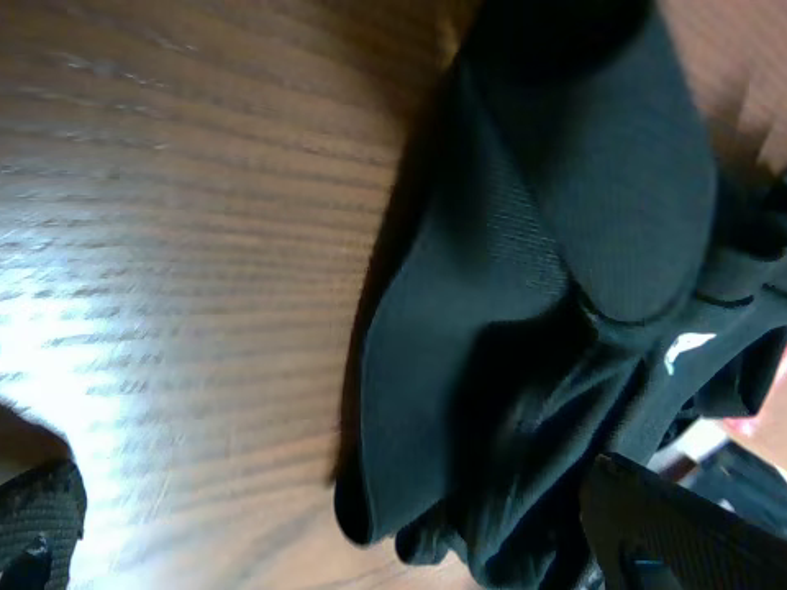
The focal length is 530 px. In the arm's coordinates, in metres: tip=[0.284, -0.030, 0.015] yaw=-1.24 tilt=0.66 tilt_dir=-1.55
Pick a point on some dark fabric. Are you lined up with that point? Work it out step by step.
Dark fabric: pixel (597, 256)
Spot straight below the gripper: (246, 384)
Gap right in the picture ≈ 0.068 m
Gap up in the picture ≈ 0.024 m
Picture right, in the arm's axes = (cos(yaw), sin(yaw)) = (cos(-1.24), sin(-1.24)) = (0.325, -0.946)
Picture up, in the arm's axes = (-sin(yaw), cos(yaw)) = (0.946, 0.325)
Move = gap right * picture right + gap up * picture up = 0.068 * (0.325, -0.946) + 0.024 * (0.946, 0.325) = (0.045, -0.057) m
Target = tip + move = (0.284, -0.030) + (0.045, -0.057) = (0.329, -0.087) m
Length of the move = sqrt(0.045^2 + (-0.057)^2) = 0.073 m
Lined up (within 0.02 m)? 0.073 >= 0.02, so no
